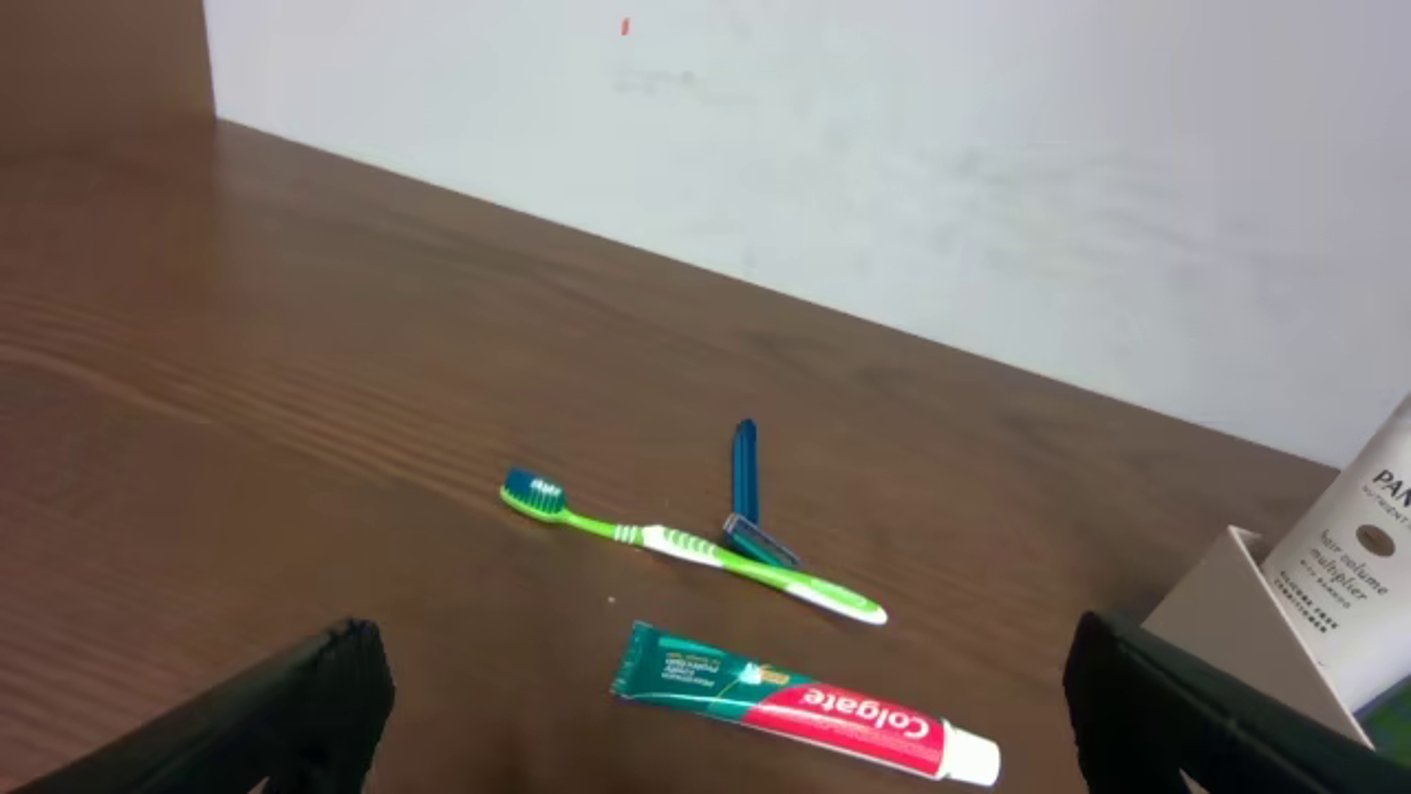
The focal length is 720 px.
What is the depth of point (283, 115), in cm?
62.3
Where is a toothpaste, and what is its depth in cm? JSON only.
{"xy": [677, 673], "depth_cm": 26.8}
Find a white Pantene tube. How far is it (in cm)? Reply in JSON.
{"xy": [1339, 563], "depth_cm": 24.0}
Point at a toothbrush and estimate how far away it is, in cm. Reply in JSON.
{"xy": [532, 495], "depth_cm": 32.9}
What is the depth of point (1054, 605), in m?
0.369
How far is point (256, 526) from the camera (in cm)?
28.9
